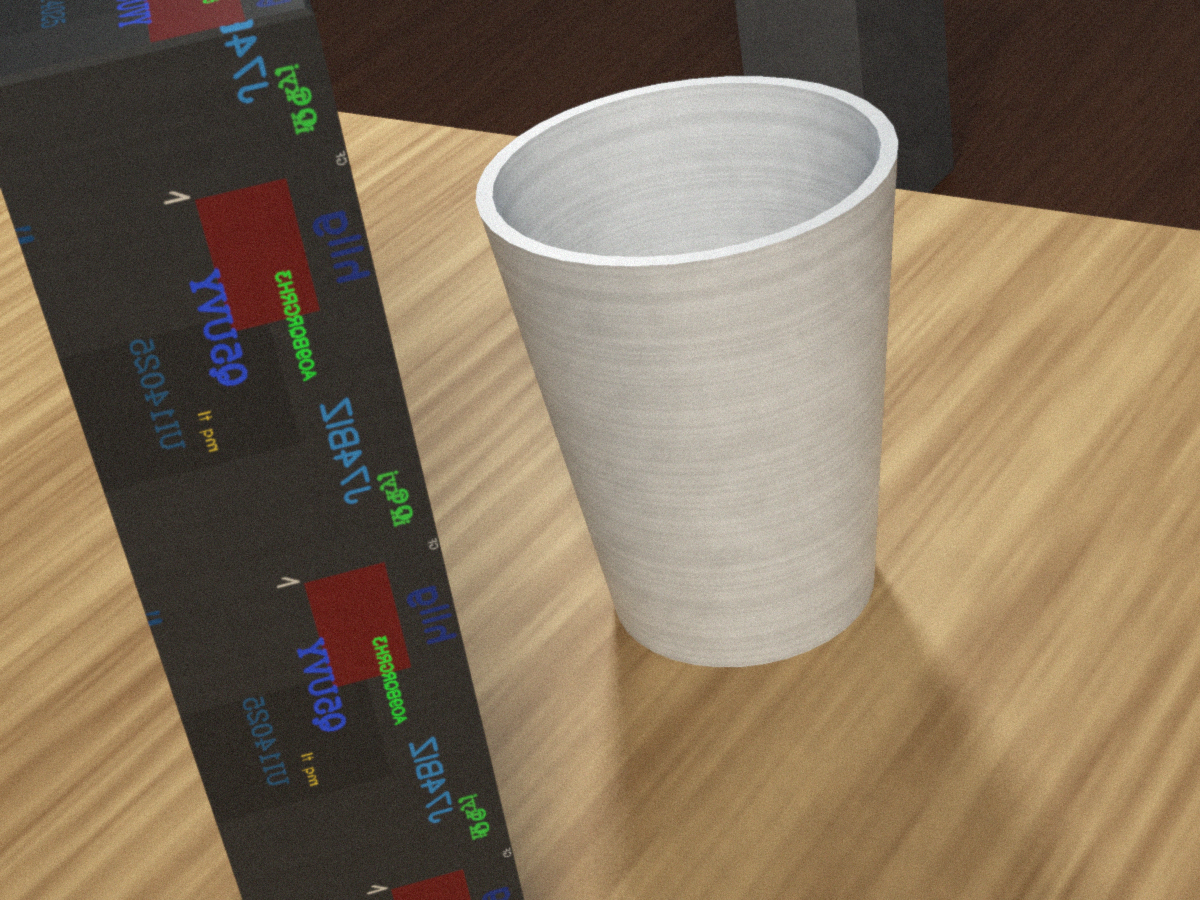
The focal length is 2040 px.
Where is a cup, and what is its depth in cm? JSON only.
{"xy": [712, 350], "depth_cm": 34.6}
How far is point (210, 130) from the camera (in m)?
0.231
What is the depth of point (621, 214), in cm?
40.3
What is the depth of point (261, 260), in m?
0.240
